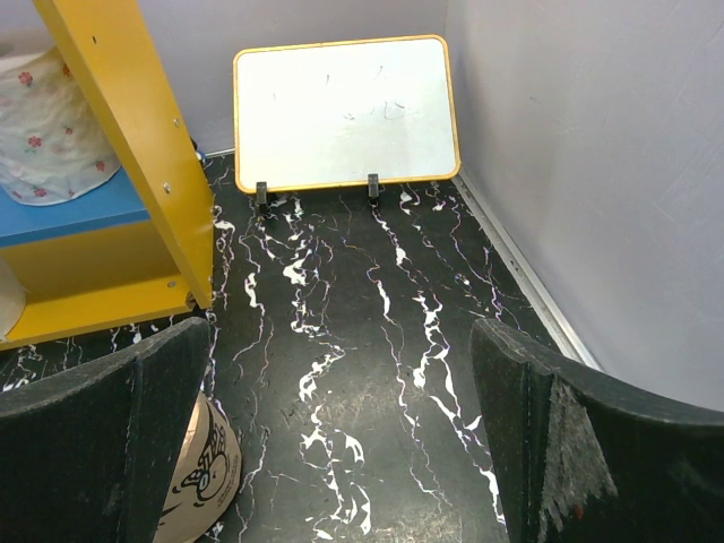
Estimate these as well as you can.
To reach the white roll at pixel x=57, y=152, the small whiteboard at pixel x=330, y=113 would have to move horizontally in the image, toward the left.
the depth move for the blue board at pixel x=114, y=204 to reach the small whiteboard at pixel x=330, y=113, relative to the camera, is farther
direction to move the blue board at pixel x=114, y=204 to reach the small whiteboard at pixel x=330, y=113, left or right: right
For the small whiteboard at pixel x=330, y=113 versus the blue board at pixel x=114, y=204 in the camera frame, the vertical direction is up.
Pushing the small whiteboard at pixel x=330, y=113 to the white roll moves it, in depth from the camera, closer
